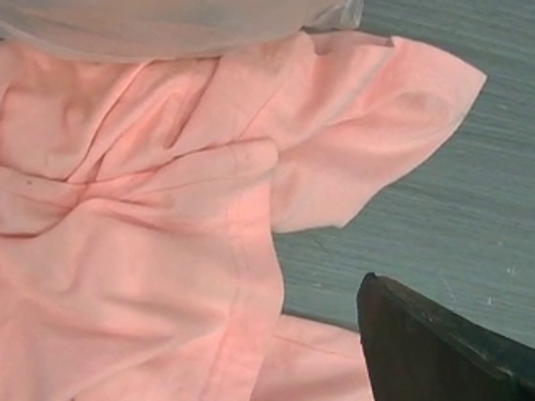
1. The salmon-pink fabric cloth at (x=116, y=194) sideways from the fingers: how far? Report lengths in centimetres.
left 3.0 cm
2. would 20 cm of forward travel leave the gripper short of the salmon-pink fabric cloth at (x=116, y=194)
no
